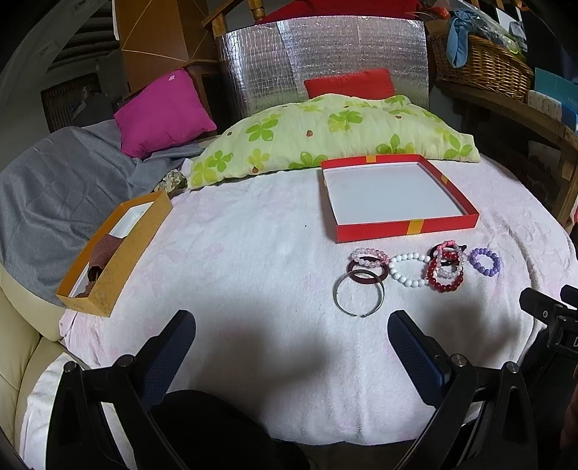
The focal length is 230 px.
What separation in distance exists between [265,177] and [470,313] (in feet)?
1.77

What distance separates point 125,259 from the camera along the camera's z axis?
377 millimetres

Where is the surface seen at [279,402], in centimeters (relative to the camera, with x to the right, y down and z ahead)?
(-1.0, 17.5, 19.0)

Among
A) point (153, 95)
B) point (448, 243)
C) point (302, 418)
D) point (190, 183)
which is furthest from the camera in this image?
point (153, 95)

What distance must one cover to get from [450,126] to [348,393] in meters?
1.34

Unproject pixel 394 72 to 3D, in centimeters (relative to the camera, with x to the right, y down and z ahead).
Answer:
(51.3, -80.3, 80.4)

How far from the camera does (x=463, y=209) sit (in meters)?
0.34

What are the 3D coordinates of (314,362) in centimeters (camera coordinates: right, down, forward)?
(2.8, 13.8, 21.7)

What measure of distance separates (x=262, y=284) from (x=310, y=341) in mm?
109

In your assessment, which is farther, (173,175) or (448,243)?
(173,175)

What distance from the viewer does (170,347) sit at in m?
0.08

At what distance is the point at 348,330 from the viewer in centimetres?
23.8

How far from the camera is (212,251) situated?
38.4 centimetres

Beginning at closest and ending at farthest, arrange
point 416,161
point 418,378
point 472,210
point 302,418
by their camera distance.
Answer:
point 418,378
point 302,418
point 472,210
point 416,161

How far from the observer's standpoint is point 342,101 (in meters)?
0.69

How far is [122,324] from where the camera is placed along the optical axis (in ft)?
0.96

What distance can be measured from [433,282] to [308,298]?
16.6 cm

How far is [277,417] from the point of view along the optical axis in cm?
17.9

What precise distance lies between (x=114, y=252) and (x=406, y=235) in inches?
21.79

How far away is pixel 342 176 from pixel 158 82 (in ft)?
2.86

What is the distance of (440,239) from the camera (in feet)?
0.99

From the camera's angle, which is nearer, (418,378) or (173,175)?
(418,378)

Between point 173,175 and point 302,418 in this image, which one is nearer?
point 302,418
